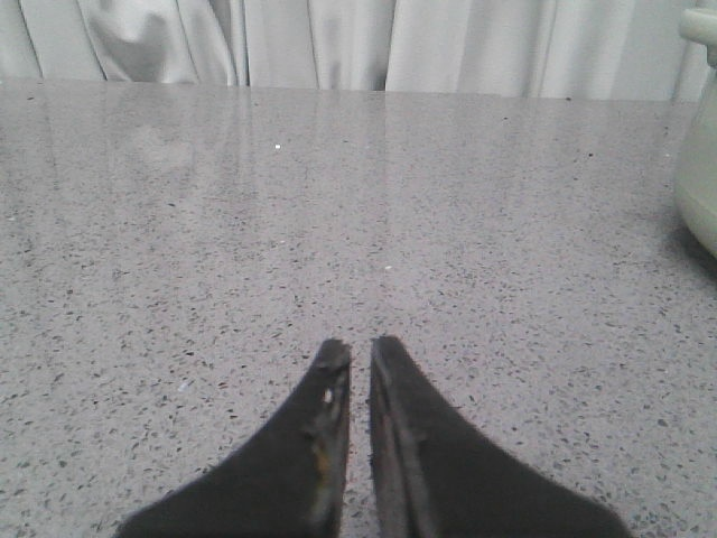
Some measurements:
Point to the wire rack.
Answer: Not in frame.
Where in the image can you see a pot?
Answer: (699,168)
